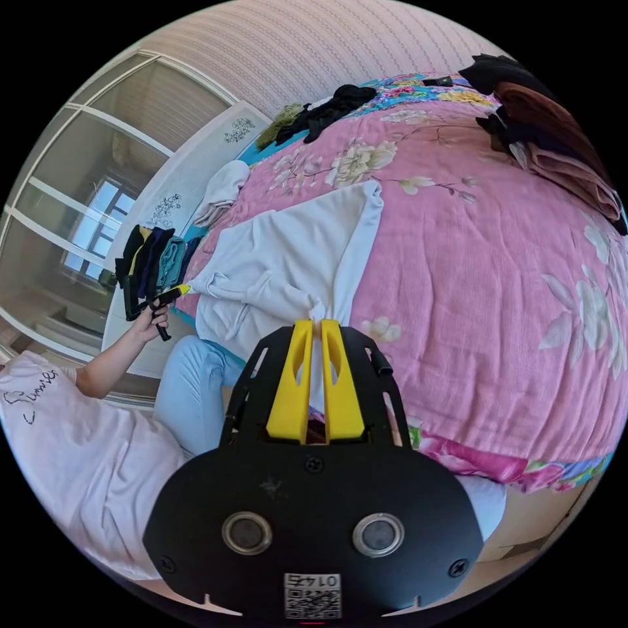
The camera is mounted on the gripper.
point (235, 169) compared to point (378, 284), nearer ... point (378, 284)
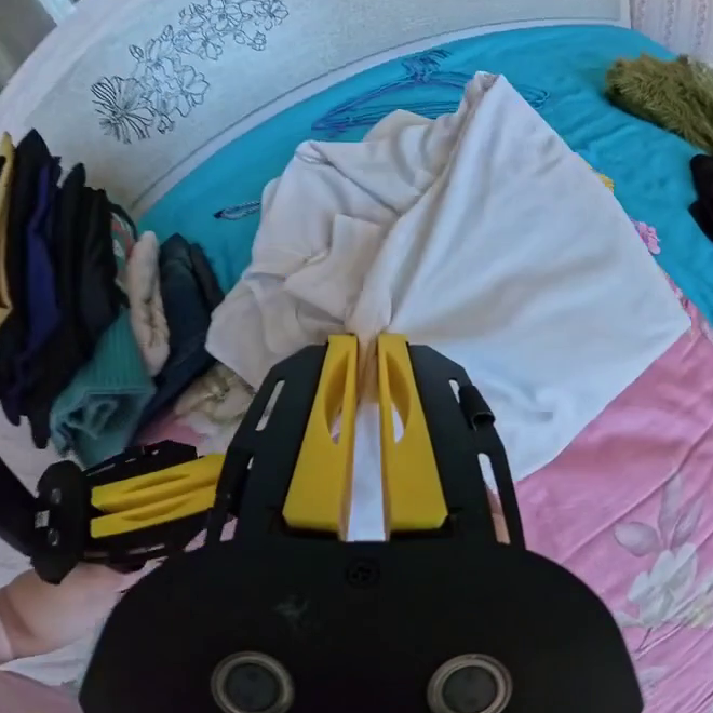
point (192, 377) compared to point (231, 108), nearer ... point (192, 377)
